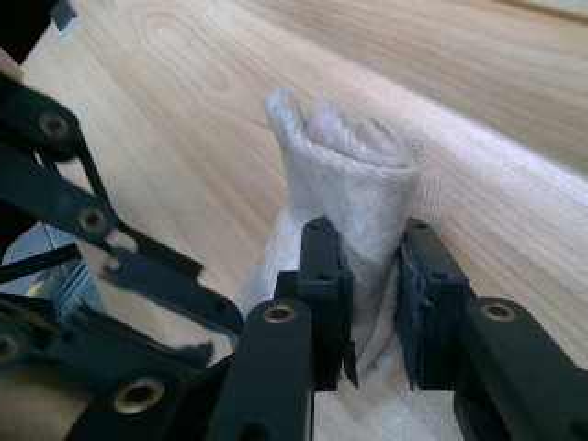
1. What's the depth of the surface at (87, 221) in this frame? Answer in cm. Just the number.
9.5
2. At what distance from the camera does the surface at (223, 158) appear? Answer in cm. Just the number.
19.6
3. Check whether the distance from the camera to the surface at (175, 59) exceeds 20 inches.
No
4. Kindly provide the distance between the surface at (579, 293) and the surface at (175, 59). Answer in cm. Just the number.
24.1
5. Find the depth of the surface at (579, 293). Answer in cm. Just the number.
10.1
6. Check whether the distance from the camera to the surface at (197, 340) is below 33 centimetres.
Yes
